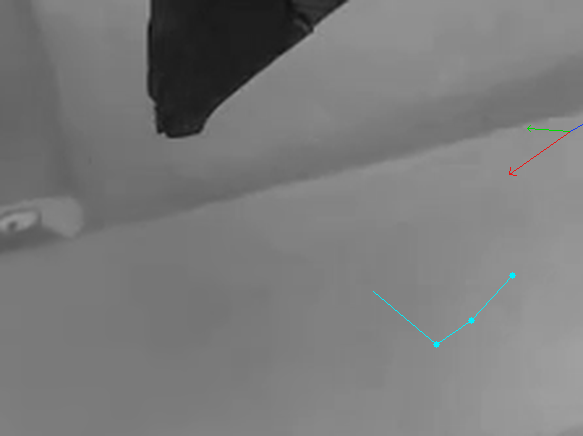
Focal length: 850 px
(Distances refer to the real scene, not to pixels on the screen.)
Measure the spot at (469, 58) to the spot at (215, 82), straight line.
around 0.066 meters
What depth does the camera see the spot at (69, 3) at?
around 0.135 meters
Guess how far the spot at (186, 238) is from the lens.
around 0.122 meters
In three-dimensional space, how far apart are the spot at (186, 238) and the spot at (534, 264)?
around 0.050 meters
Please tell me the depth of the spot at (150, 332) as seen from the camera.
around 0.115 meters
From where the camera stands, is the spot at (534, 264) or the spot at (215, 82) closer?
the spot at (215, 82)
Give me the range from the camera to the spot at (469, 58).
around 0.144 meters
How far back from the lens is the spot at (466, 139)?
around 0.137 meters
